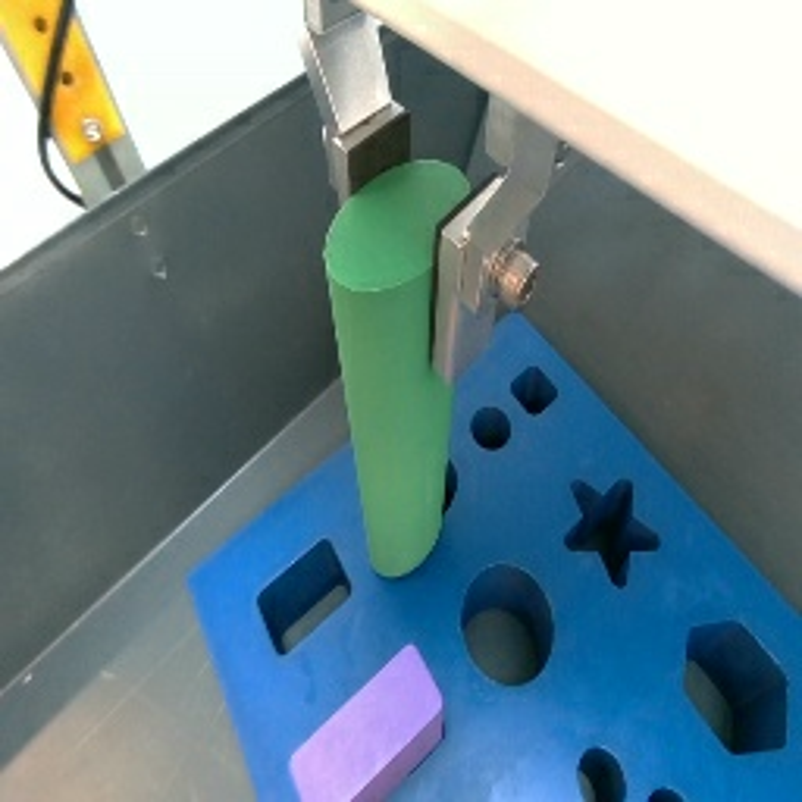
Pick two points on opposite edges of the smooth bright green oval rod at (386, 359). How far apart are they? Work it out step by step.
True size ≈ 14.7 cm
Opposite edges: (371, 561), (401, 167)
Size in pixels = √((401 − 371)² + (561 − 167)²) = 395 px
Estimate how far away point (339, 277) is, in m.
0.118
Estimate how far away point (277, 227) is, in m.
0.302
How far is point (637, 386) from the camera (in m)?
0.302
